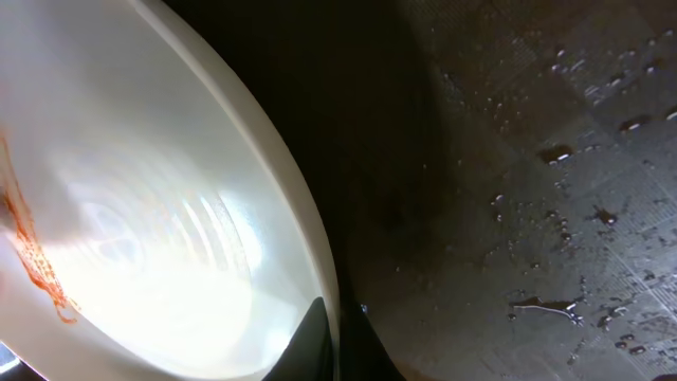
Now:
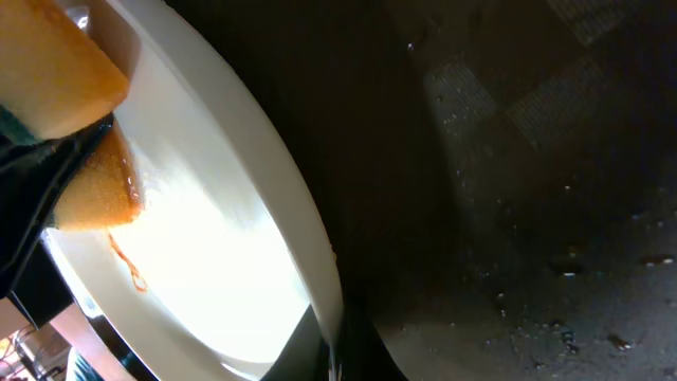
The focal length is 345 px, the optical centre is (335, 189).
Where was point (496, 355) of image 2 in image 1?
[495, 268]
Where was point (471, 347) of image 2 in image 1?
[469, 268]
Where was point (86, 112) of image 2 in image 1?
moved
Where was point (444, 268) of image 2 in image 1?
[437, 186]
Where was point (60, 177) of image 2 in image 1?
out of view
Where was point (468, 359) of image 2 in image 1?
[466, 282]
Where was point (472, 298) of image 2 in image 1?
[467, 213]
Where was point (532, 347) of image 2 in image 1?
[529, 248]
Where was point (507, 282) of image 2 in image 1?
[501, 184]
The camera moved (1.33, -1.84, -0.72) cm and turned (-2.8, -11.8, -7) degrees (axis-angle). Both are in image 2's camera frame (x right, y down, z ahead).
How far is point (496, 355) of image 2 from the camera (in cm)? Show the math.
Same point in image 1: (495, 268)
Lens distortion: small
Corrected for the turn = (495, 268) rotated by (2.8, 11.8, 7) degrees = (577, 285)
Parallax in x = 577 - 496 = 81 px
Pixels from centre = 577 - 335 = 242 px
Depth = (focal length * move right - pixels from centre * move ahead) / parallax = (345 * 1.33 - 242 * (-0.72)) / 81 = (458.85 - (-174.24)) / 81 = 633.09 / 81 = 7.8 cm
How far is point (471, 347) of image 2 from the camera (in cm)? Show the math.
Same point in image 1: (469, 268)
Lens distortion: small
Corrected for the turn = (469, 268) rotated by (2.8, 11.8, 7) degrees = (546, 280)
Parallax in x = 546 - 471 = 75 px
Pixels from centre = 546 - 335 = 211 px
Depth = (focal length * move right - pixels from centre * move ahead) / parallax = (345 * 1.33 - 211 * (-0.72)) / 75 = (458.85 - (-151.92)) / 75 = 610.77 / 75 = 8.1 cm
